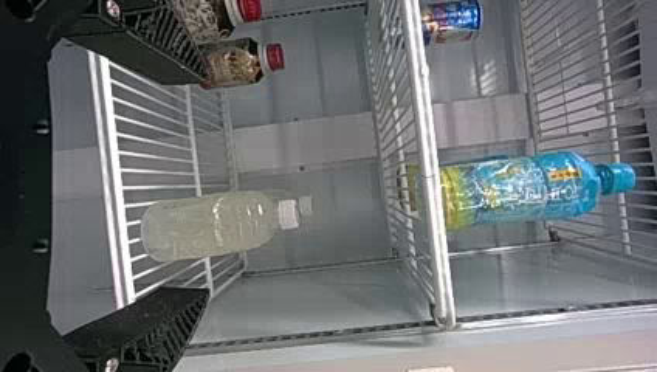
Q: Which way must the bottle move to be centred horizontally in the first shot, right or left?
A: right
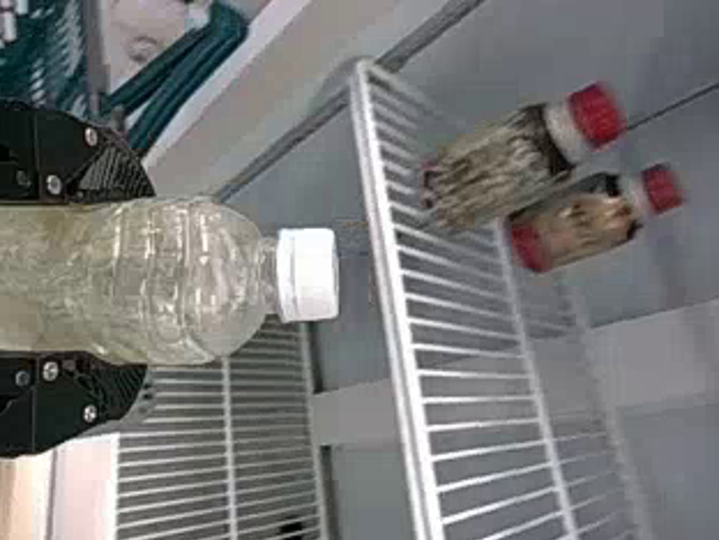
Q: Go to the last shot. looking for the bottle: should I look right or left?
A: right
